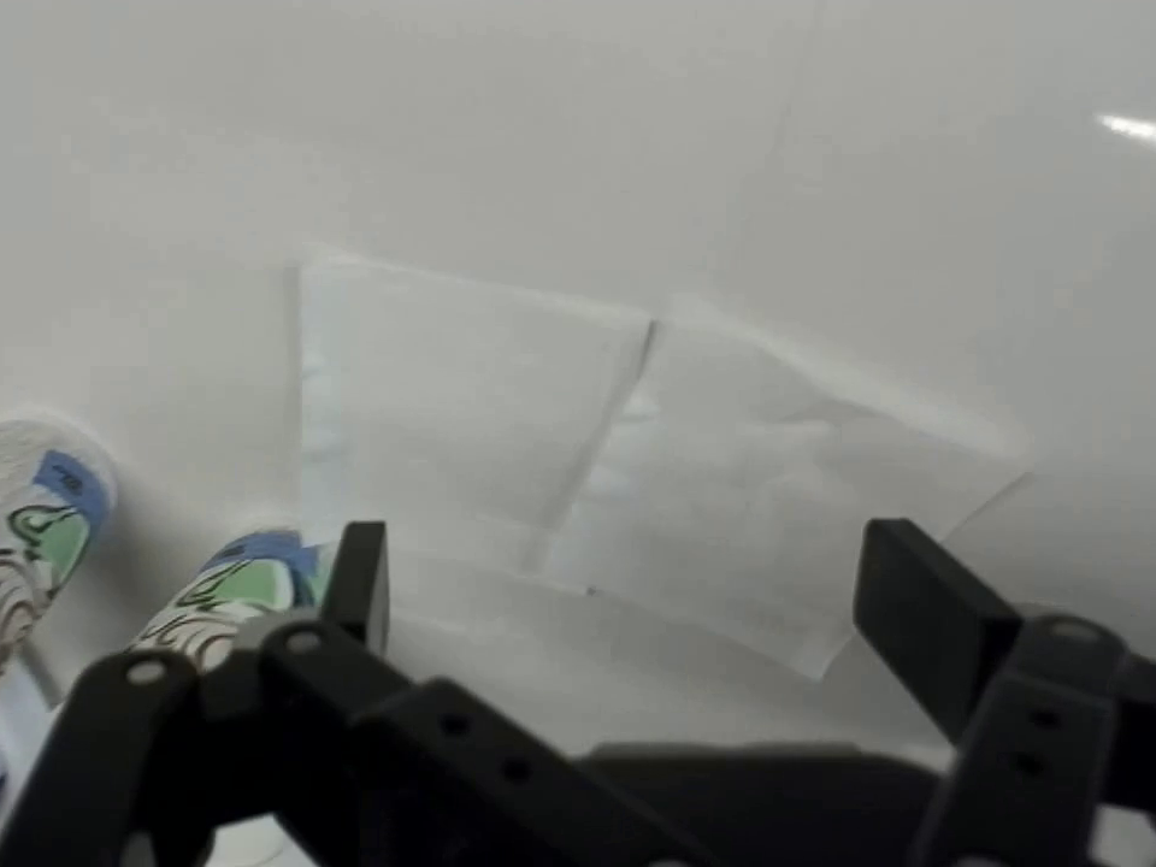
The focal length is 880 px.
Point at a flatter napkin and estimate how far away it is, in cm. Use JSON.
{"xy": [470, 375], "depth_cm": 32.1}
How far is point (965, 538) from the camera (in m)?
0.311
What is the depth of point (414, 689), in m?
0.099
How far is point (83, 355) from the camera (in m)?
0.352
